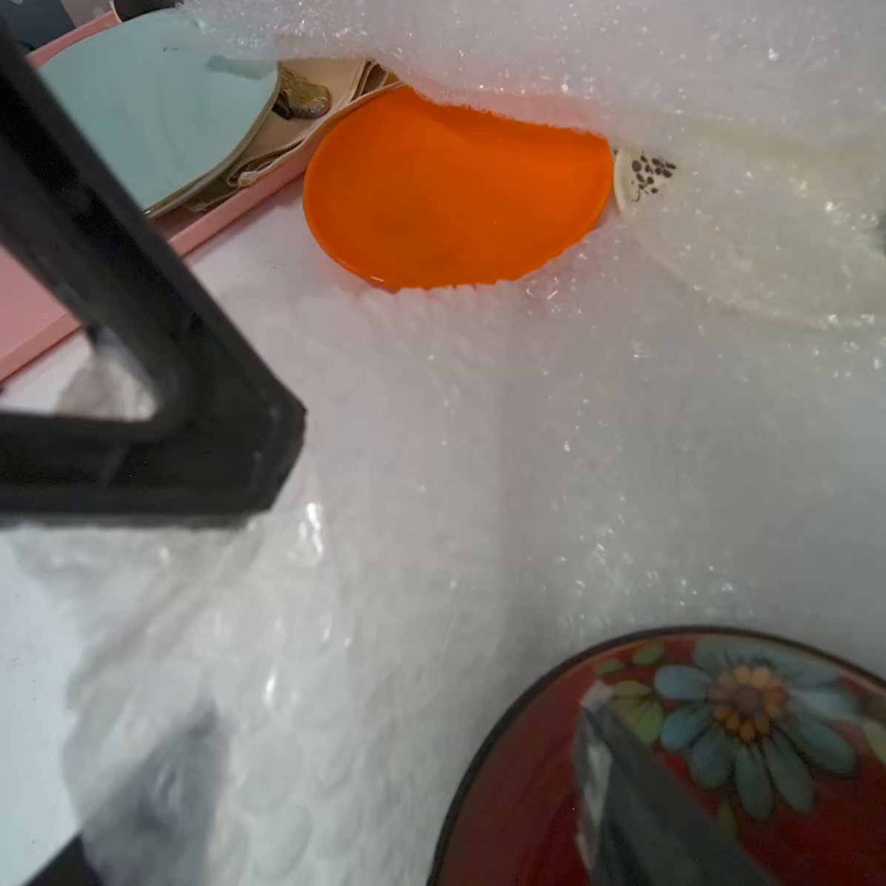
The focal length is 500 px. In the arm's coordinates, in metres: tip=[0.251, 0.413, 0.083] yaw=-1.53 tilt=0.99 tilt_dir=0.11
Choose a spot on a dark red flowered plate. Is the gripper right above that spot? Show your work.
Dark red flowered plate: at (853, 791)
Going straight down, the gripper lands at: (424, 733)
Gap right in the picture: about 0.107 m
Gap up in the picture: about -0.011 m
Picture right, in the arm's axes = (cos(yaw), sin(yaw)) = (cos(-1.53), sin(-1.53)) = (0.041, -0.999)
Picture up, in the arm's axes = (-sin(yaw), cos(yaw)) = (0.999, 0.041)
Move = gap right * picture right + gap up * picture up = 0.107 * (0.041, -0.999) + (-0.011) * (0.999, 0.041) = (-0.007, -0.107) m
Goal = tip + move = (0.251, 0.413) + (-0.007, -0.107) = (0.244, 0.306) m
Distance to move = sqrt((-0.007)^2 + (-0.107)^2) = 0.107 m
Lined up (within 0.02 m)? 0.107 >= 0.02, so no
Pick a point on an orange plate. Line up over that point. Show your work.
Orange plate: at (449, 195)
Going straight down, the gripper lands at: (424, 733)
Gap right in the picture: about 0.018 m
Gap up in the picture: about 0.224 m
Picture right, in the arm's axes = (cos(yaw), sin(yaw)) = (cos(-1.53), sin(-1.53)) = (0.041, -0.999)
Picture up, in the arm's axes = (-sin(yaw), cos(yaw)) = (0.999, 0.041)
Move = gap right * picture right + gap up * picture up = 0.018 * (0.041, -0.999) + 0.224 * (0.999, 0.041) = (0.225, -0.009) m
Goal = tip + move = (0.251, 0.413) + (0.225, -0.009) = (0.476, 0.404) m
Distance to move = sqrt(0.225^2 + (-0.009)^2) = 0.225 m
Lined up before the move (within 0.02 m)? 0.225 >= 0.02, so no
